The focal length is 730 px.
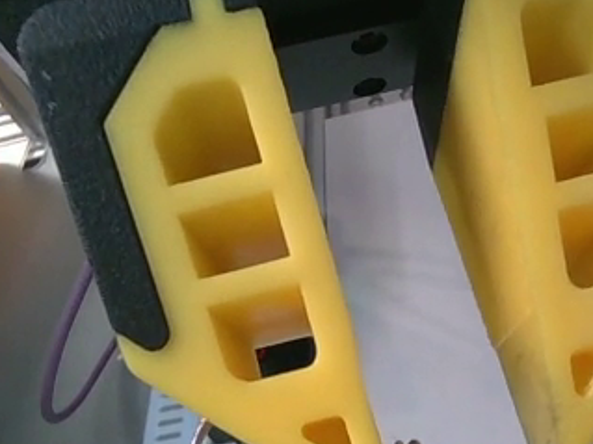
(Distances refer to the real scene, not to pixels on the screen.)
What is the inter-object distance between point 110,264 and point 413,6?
67 millimetres

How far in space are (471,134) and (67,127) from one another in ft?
0.17

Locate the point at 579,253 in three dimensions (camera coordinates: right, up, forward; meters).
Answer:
(0.038, -0.004, 0.096)

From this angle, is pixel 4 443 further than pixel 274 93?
Yes

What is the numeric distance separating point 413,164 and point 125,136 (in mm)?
513

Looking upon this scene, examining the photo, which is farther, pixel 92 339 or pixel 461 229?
pixel 92 339

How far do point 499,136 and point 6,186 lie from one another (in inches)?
28.28

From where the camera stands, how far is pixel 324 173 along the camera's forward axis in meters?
0.61

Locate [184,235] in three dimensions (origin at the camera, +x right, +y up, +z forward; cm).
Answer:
(-1.2, -0.2, 8.6)

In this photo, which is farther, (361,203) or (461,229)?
(361,203)

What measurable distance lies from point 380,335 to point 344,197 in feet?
0.46

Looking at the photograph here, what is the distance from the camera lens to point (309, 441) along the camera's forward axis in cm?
8.6

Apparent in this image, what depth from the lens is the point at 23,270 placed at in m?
0.65

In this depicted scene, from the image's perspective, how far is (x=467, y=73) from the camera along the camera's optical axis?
0.10 m

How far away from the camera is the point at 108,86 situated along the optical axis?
0.09 meters

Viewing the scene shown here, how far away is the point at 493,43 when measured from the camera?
0.09 m

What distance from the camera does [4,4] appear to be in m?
0.11

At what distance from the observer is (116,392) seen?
20.67 inches

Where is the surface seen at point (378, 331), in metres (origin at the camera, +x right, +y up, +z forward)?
(0.055, -0.074, 0.486)

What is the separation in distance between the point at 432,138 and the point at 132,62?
61 millimetres

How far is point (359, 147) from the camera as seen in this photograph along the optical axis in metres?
0.62

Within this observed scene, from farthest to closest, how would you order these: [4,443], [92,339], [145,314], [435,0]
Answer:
[92,339]
[4,443]
[435,0]
[145,314]

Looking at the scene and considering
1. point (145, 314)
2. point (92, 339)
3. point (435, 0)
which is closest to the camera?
point (145, 314)
